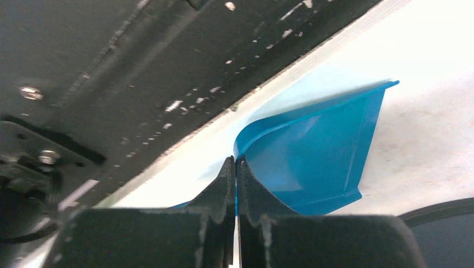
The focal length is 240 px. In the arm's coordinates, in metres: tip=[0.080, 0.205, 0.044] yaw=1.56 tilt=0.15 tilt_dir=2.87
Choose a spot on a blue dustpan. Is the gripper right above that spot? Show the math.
Blue dustpan: at (319, 162)
Spot straight below the gripper: (235, 137)
Offset right in the picture ≈ 0.067 m
Offset up in the picture ≈ -0.033 m
Picture right, in the arm's axes = (cos(yaw), sin(yaw)) = (cos(1.56), sin(1.56)) = (0.011, 1.000)
Picture up, in the arm's axes = (-sin(yaw), cos(yaw)) = (-1.000, 0.011)
Move = offset right × picture right + offset up × picture up = 0.067 × (0.011, 1.000) + (-0.033) × (-1.000, 0.011) = (0.034, 0.067) m
New position = tip + move = (0.080, 0.205) + (0.034, 0.067) = (0.114, 0.272) m
Length of the move = √(0.034² + 0.067²) = 0.075 m
Lined up (within 0.02 m)? 0.075 ≥ 0.02, so no
